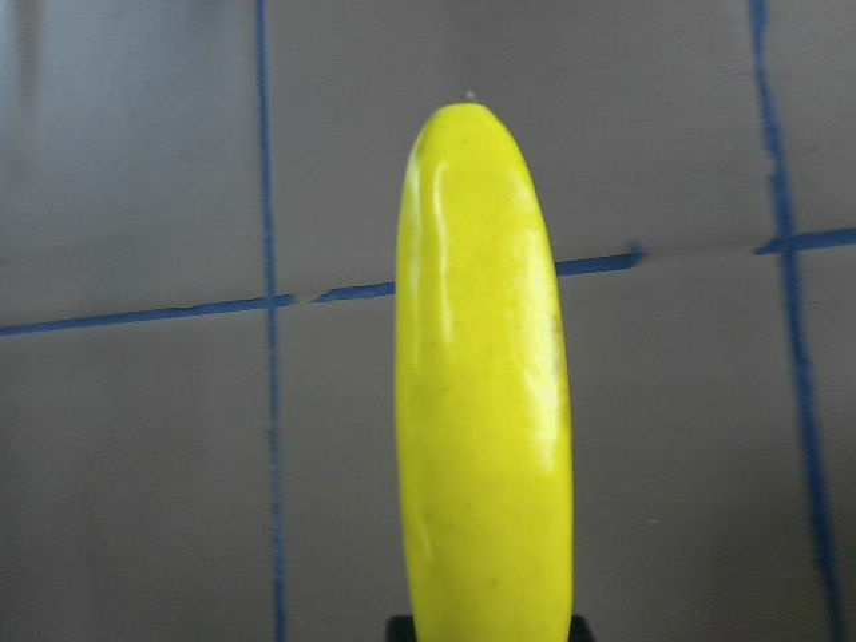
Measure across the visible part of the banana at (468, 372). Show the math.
Real size ≈ 3.4 cm
Edges: (395, 375), (565, 370)
Apparent size = sqrt((565 - 395)^2 + (375 - 370)^2) = 170 px
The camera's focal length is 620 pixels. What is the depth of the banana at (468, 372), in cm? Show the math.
Distance = focal length * real size / apparent size = 620 * 3.4 / 170 = 12.4 cm
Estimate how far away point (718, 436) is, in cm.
39.2
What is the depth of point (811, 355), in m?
0.375
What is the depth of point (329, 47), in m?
0.538
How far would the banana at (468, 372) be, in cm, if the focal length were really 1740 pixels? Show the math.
Distance = focal length * real size / apparent size = 1740 * 3.4 / 170 = 34.8 cm
